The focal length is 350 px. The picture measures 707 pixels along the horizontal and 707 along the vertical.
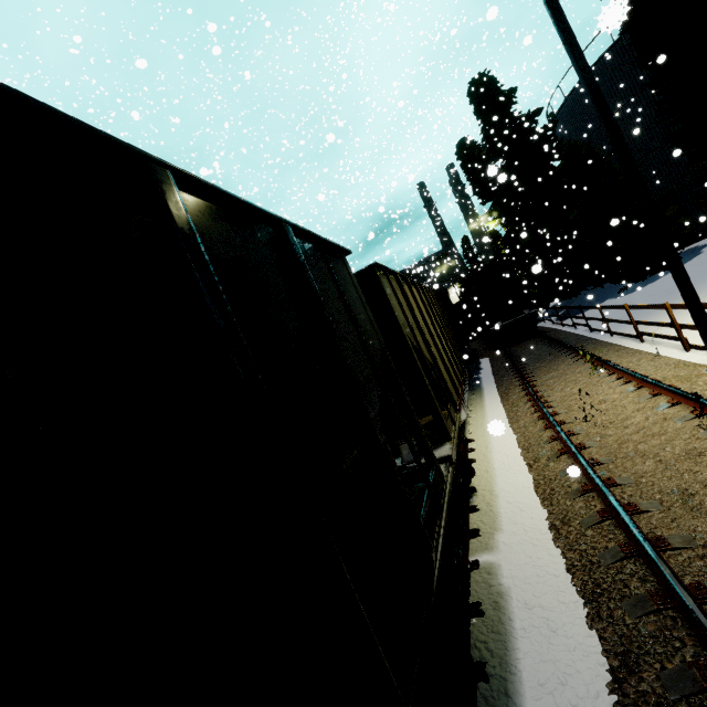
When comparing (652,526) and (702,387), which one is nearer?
(652,526)

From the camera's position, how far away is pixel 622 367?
29.1ft

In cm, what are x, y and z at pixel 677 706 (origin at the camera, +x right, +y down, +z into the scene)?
(229, 249, 249)

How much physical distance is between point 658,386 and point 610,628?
5.76 meters

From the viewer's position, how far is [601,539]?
4199 mm

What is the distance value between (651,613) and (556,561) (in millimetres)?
1154

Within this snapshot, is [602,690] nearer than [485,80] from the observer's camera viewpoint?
Yes

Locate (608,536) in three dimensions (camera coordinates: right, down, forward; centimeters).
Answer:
(302, 217, 419)

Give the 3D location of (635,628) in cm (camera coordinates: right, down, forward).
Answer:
(248, 241, 311)

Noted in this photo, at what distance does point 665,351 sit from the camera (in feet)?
32.0

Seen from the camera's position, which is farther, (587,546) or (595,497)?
(595,497)

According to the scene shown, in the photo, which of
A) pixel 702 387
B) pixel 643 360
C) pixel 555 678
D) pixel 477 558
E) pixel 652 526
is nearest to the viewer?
pixel 555 678

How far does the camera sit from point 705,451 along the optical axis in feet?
16.1

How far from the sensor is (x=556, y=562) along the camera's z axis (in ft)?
13.9

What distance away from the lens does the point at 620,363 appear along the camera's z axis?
9828 millimetres

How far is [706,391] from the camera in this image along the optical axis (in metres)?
6.38

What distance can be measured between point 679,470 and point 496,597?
10.2 ft

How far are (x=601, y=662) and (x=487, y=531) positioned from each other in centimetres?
216

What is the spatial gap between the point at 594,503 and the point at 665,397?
3655 mm

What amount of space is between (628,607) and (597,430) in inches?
165

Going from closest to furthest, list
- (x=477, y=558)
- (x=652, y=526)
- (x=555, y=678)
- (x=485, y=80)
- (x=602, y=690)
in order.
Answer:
(x=602, y=690) → (x=555, y=678) → (x=652, y=526) → (x=477, y=558) → (x=485, y=80)

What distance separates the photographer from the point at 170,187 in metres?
1.61

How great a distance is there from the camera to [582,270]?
70.7ft
